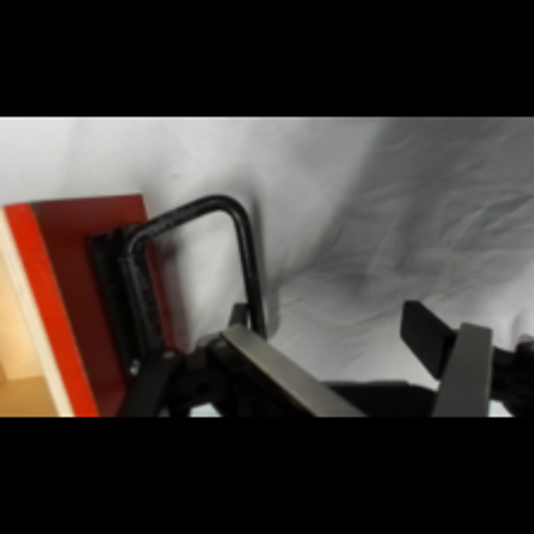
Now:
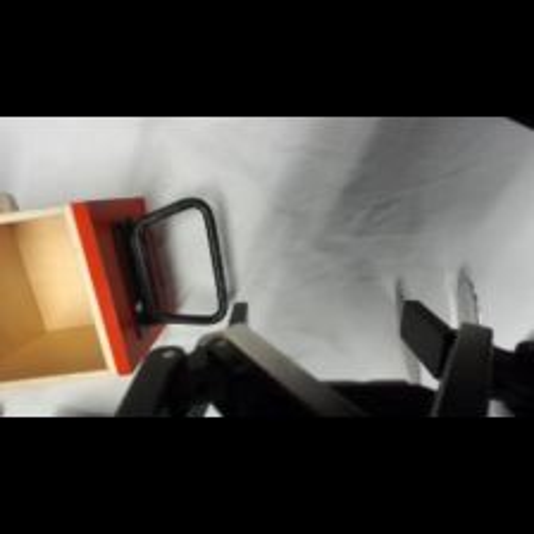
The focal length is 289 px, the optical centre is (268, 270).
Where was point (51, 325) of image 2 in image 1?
[13, 373]
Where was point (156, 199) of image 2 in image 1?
[162, 198]
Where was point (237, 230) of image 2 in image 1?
[280, 241]
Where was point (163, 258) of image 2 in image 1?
[171, 282]
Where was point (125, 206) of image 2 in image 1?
[113, 207]
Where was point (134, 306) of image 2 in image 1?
[129, 365]
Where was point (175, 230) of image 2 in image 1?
[189, 241]
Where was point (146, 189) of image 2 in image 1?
[147, 182]
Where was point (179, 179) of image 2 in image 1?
[197, 167]
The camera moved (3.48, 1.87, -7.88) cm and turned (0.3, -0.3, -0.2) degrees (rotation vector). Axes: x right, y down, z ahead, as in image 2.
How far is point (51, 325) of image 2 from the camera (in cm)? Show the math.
Match in image 1: (13, 373)
Lens distortion: small
Corrected for the turn = (13, 373) rotated by (-0.3, 0.3, 0.2) degrees = (15, 373)
Shift in y = 373 − 325 = 48 px
Pixels from centre = 373 − 270 = 103 px
Depth = (focal length × move down − pixels from centre × move ahead) ÷ shift = (289 × 1.87 − 103 × (-7.88)) ÷ 48 = (540.43 − (-811.64)) ÷ 48 = 1352.07 ÷ 48 = 28.2 cm
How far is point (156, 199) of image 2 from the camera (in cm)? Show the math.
Match in image 1: (162, 198)
Lens distortion: small
Corrected for the turn = (162, 198) rotated by (-0.3, 0.3, 0.2) degrees = (164, 199)
Shift in x = 164 − 156 = 8 px, too small to triangulate
Estimated depth ≈ 24.5 cm
